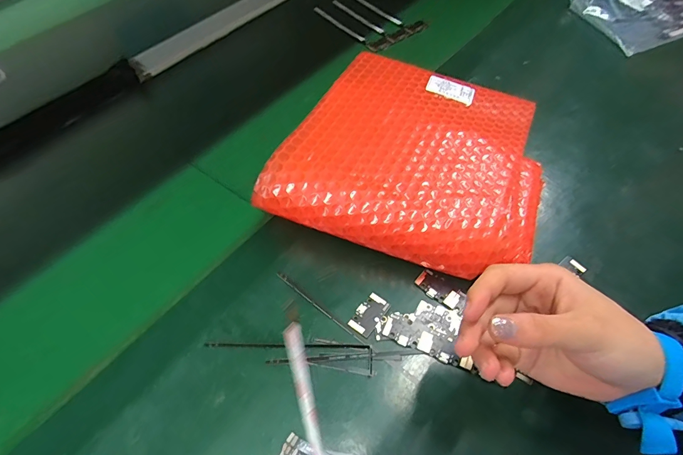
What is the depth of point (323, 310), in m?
0.319
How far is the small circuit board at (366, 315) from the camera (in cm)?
32.3
